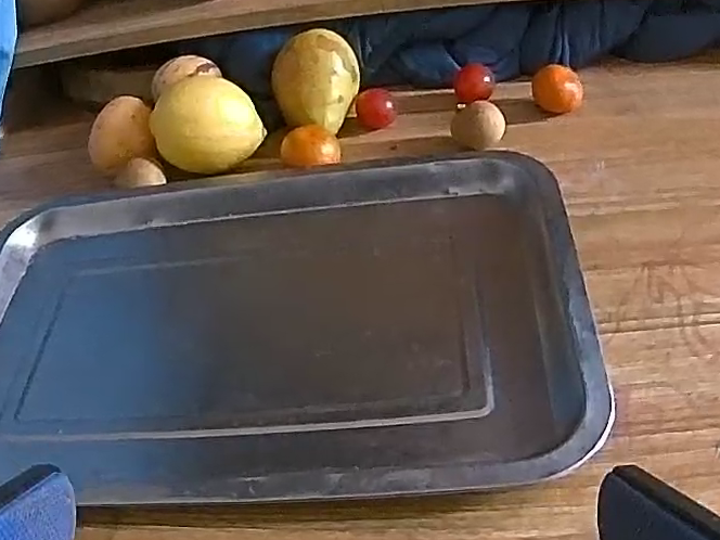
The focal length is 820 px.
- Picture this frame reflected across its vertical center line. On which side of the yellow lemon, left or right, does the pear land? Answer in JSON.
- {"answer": "left"}
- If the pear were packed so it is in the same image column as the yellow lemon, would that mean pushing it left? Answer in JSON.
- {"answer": "yes"}
